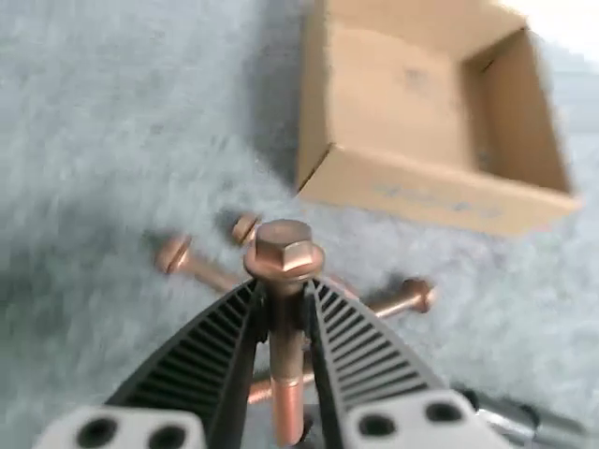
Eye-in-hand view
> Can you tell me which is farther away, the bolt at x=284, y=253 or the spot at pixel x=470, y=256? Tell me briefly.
The spot at pixel x=470, y=256 is deeper.
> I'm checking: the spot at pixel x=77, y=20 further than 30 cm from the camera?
No.
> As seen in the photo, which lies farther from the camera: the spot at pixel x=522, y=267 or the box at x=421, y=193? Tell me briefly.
That's the spot at pixel x=522, y=267.
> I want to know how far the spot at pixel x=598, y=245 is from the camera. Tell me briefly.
Estimated at 31.8 cm.
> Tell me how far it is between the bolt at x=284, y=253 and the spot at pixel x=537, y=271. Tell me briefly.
Best guess: 24.0 cm.
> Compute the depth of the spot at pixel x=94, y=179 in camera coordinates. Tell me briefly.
Maybe 20.4 cm.
